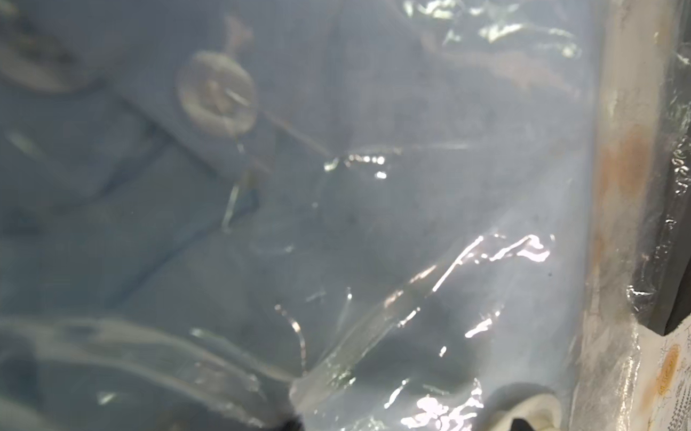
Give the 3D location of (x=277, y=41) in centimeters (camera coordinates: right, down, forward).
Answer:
(-1.2, -3.1, 7.4)

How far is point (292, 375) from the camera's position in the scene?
0.317 feet

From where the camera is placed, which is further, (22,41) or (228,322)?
(228,322)

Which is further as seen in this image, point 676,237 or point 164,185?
point 676,237

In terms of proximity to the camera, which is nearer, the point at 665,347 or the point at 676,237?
the point at 676,237

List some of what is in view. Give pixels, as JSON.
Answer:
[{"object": "clear crinkly plastic bag", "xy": [381, 276]}]

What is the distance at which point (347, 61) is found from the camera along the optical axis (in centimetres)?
7.6

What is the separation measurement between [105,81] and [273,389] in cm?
7.2

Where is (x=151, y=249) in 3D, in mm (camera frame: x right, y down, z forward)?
(-37, 6, 76)

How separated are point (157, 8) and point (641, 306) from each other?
285 millimetres

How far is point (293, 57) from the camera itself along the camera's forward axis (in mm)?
74

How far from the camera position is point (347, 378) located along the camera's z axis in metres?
0.10

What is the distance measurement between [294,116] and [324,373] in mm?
65

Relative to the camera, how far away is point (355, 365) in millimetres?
105

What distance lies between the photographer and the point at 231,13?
0.236ft

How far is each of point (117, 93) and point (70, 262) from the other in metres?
0.03

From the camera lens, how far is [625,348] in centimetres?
21.2

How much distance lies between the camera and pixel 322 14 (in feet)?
0.24
